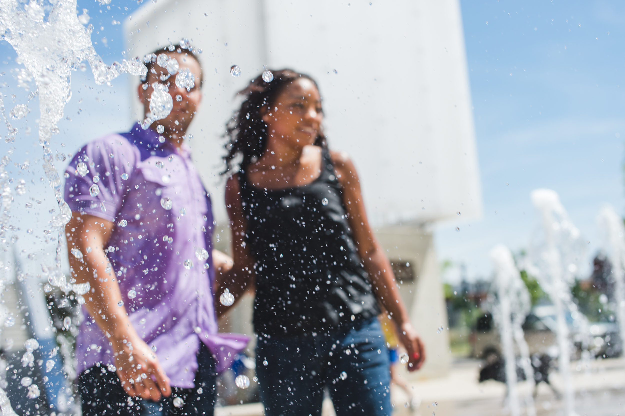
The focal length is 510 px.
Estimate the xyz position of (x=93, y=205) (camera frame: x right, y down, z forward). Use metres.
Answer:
(-0.56, -0.01, 1.29)

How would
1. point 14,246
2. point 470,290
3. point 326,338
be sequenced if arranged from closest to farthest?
point 326,338
point 14,246
point 470,290

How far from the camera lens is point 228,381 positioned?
5.97ft

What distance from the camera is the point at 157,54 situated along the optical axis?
154 cm

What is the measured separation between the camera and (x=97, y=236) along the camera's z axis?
1.30 m

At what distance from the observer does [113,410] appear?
4.11 ft

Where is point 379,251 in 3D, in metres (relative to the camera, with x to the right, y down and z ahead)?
(0.20, 0.13, 1.50)

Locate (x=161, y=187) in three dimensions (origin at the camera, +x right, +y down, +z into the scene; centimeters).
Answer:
(-42, -6, 139)

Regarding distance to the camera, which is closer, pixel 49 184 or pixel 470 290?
pixel 49 184

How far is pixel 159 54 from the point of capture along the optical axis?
5.02 ft

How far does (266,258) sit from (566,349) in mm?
5339

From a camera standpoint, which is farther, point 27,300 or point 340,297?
point 27,300

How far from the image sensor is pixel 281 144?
1.54 m

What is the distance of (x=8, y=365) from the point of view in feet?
5.72

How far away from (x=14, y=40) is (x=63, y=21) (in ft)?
0.60

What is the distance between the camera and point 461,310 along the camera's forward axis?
16.1 meters

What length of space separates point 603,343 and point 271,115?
817 cm

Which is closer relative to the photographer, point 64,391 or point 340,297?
point 340,297

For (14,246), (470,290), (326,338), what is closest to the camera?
(326,338)

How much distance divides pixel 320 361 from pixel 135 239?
0.59 meters

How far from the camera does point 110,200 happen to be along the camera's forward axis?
1312mm

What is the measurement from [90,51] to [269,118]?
2.32ft

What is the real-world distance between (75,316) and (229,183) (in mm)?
598
